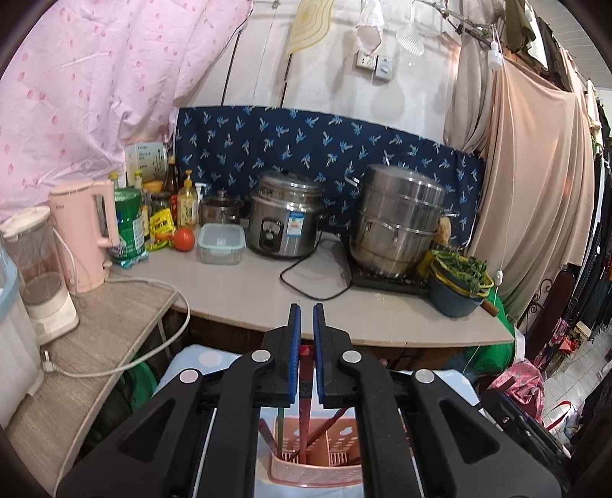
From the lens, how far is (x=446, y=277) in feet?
2.014

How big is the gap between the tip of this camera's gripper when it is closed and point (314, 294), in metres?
0.516

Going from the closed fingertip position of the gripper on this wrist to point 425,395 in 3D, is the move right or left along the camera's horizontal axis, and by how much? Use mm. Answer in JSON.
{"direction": "right", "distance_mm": 35}

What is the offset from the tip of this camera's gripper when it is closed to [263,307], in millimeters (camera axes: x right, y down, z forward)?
(-103, 107, 413)

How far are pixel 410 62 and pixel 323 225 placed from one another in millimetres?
948

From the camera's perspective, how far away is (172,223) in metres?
0.727

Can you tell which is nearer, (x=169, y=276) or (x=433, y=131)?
(x=169, y=276)

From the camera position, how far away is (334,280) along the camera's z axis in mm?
721

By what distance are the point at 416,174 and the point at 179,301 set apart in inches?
27.95

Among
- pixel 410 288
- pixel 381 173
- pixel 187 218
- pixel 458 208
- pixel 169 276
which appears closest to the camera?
pixel 169 276

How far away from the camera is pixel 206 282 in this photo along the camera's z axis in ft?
1.915

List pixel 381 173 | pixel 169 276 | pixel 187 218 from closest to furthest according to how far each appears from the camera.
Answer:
pixel 169 276 → pixel 381 173 → pixel 187 218

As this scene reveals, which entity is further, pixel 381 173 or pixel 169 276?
pixel 381 173

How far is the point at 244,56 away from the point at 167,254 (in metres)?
0.951

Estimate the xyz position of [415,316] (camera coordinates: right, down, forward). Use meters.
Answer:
(0.318, 0.197, 0.615)

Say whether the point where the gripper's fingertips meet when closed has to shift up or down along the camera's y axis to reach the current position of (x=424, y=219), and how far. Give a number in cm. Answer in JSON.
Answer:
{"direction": "up", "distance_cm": 11.9}

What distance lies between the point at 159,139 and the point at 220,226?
0.556 m

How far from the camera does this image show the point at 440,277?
63.0 centimetres

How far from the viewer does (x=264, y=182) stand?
71.4cm

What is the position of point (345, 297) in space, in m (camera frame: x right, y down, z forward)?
(0.110, 0.137, 0.651)

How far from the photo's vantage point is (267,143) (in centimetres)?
88.9

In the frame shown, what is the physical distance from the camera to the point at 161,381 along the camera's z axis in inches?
12.98

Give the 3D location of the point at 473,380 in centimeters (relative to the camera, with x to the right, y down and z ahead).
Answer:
(76.0, 60.1, 74.2)

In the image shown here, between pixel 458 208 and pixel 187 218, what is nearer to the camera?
pixel 187 218

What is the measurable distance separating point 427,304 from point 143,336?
78.0 centimetres

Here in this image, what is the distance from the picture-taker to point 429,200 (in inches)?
23.52

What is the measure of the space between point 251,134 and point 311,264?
22.96 inches
